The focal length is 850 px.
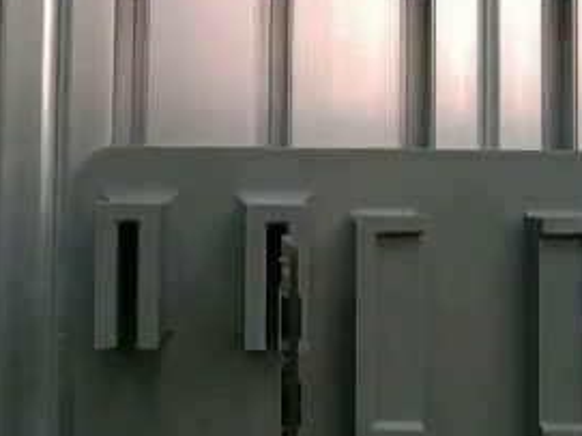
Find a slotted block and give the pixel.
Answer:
(269, 267)

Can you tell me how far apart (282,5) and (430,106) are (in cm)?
4.9

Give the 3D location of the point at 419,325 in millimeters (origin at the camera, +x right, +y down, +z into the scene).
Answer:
(32, 27, 223)

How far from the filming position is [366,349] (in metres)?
0.22

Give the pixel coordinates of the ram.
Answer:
(288,357)

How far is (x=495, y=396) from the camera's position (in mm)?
234

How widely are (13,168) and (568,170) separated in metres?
0.15

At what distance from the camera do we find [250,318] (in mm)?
221

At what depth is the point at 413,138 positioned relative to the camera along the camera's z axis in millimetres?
239

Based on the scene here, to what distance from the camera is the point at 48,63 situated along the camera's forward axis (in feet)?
0.74

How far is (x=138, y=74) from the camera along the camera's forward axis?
0.23 m

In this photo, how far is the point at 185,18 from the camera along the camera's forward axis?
0.23 metres

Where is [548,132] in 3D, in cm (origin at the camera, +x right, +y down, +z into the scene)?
(7.2, -2.4, 24.3)

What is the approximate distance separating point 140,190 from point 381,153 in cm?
6.5

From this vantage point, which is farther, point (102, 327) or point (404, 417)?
point (404, 417)

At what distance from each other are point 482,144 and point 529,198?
1.9 centimetres

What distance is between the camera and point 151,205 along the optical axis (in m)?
0.20

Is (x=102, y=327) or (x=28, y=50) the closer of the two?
(x=102, y=327)
